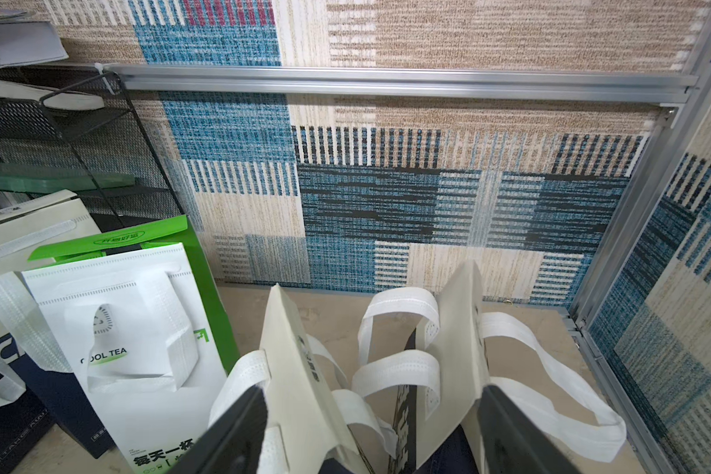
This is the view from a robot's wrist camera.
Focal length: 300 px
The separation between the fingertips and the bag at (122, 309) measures 29.8 cm.
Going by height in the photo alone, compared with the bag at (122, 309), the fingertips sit lower.
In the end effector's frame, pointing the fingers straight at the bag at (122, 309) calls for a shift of 23.7 cm to the left and 9.0 cm down.
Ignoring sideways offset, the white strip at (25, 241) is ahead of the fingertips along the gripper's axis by 20.0 cm.
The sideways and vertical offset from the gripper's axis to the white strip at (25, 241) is 35.3 cm to the left and 4.6 cm down.
